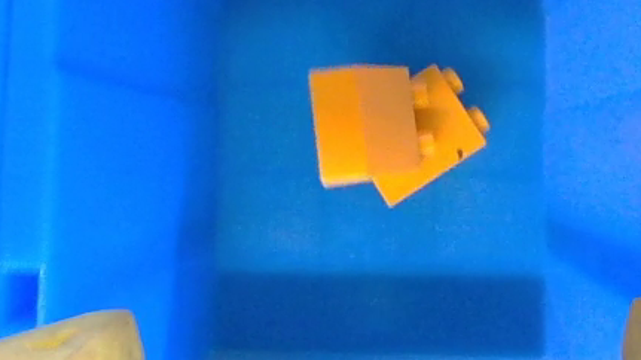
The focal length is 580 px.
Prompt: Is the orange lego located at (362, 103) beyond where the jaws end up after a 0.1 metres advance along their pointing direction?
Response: No

